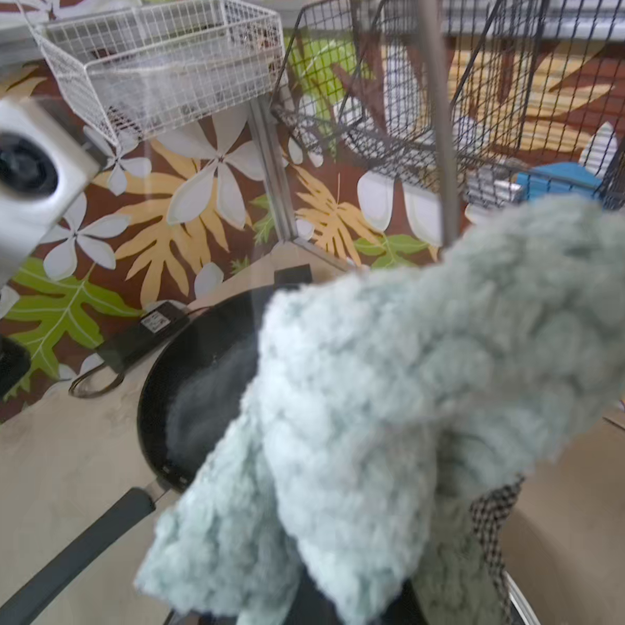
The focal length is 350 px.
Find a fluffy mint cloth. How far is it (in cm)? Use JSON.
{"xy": [350, 407], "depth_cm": 5.1}
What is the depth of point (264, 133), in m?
0.70
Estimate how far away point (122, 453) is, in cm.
48.7
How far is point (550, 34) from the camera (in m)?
0.30
